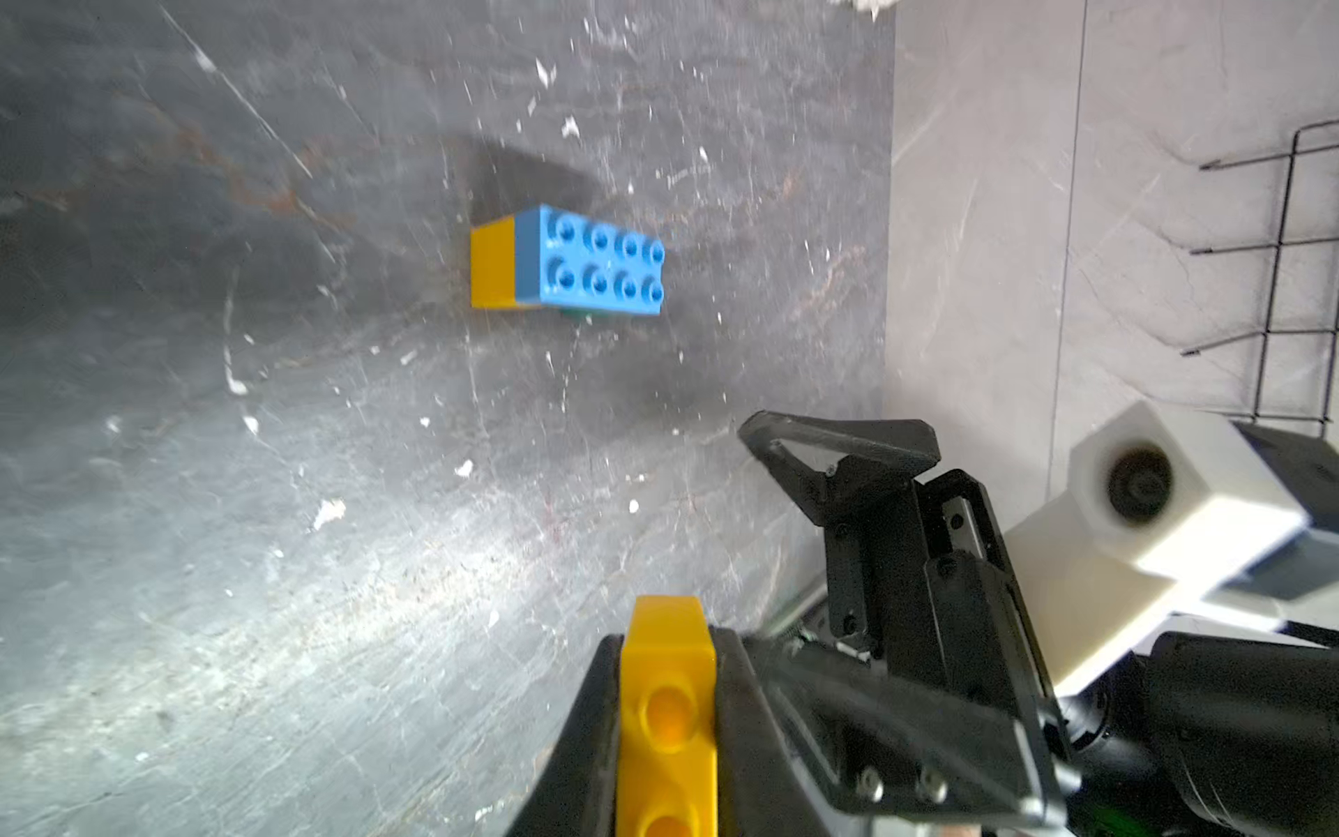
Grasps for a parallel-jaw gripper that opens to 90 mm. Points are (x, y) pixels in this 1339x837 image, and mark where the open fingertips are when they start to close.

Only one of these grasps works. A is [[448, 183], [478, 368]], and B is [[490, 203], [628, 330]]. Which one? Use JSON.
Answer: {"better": "B", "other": "slips"}

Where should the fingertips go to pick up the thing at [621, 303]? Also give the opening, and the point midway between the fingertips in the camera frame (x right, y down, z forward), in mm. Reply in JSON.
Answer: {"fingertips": [[568, 207], [570, 338]], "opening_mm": 53, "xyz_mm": [-44, -53, 208]}

